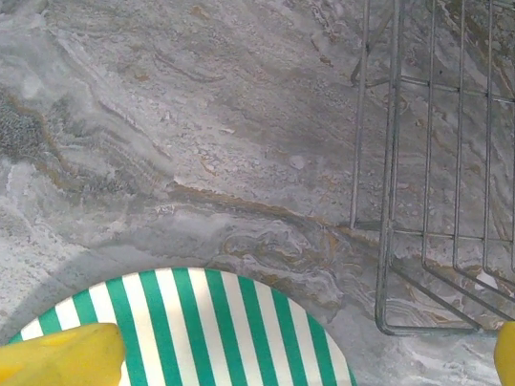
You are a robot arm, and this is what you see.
how far to strafe and how far to raise or lower to aim at the striped plate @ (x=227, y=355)
Answer:
left 5.2cm, then down 12.3cm
Quick sanity check: is the dish rack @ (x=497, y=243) closer than 50cm to the end effector tips? Return a boolean.
Answer:
true
how far forward along the gripper's axis is the striped plate relative to the finger tips
Answer:
approximately 10.7cm
